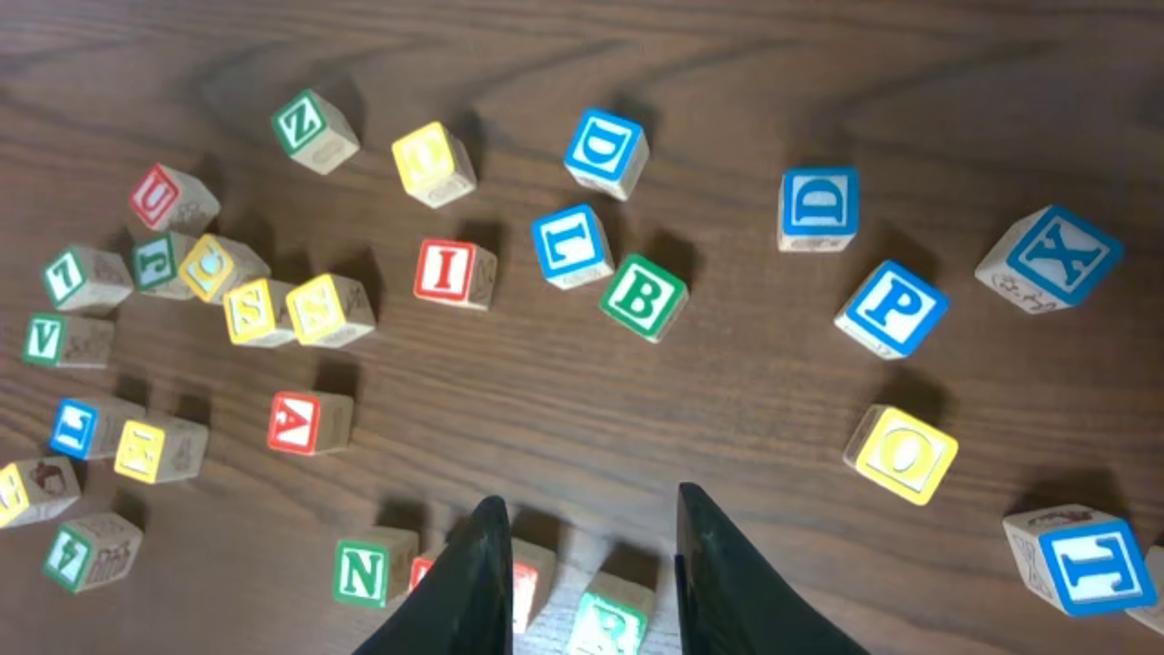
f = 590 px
- Grasp planning: width of the red-faced cube at <459, 264>? Use a full sentence.
- The width of the red-faced cube at <459, 264> is 3.8 cm.
- I need the width of the green cube at <644, 299>. Use a full sentence.
- The true width of the green cube at <644, 299> is 3.2 cm.
- Which is nearer to the camera, would you say: the red-faced cube at <459, 264> or the yellow cube at <899, 453>? Use a full sentence.
- Between the red-faced cube at <459, 264> and the yellow cube at <899, 453>, the lens is nearest to the yellow cube.
